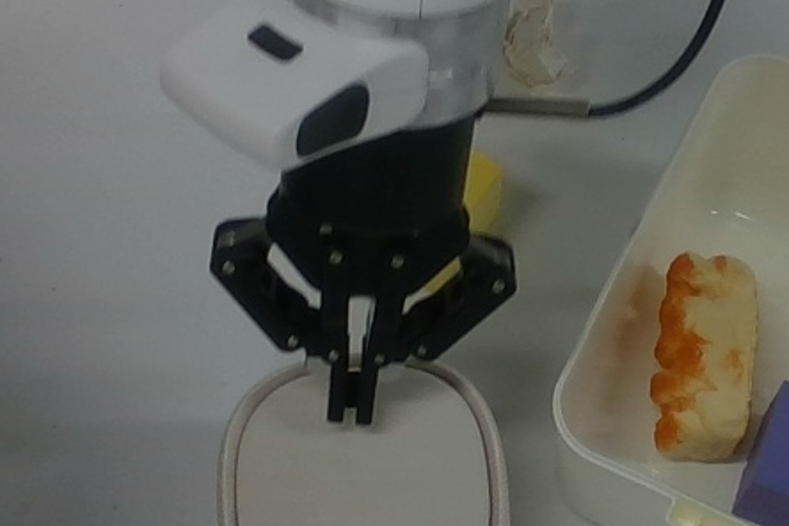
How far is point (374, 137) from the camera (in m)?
0.591
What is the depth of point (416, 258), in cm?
65.4
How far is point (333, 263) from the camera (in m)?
0.645
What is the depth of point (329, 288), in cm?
65.6
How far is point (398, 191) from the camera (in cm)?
60.1
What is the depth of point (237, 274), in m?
0.656
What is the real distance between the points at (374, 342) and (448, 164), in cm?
10.8
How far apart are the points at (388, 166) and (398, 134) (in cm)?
1.3
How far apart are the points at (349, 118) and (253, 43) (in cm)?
4.3
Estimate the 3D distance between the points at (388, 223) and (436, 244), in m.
0.045
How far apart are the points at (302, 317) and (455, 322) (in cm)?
6.7
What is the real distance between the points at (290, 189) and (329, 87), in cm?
9.3
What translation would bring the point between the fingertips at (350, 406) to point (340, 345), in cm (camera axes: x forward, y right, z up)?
-4.0, -0.2, 3.0
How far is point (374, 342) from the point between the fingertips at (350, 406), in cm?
5.3
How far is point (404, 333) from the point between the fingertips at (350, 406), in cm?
5.6
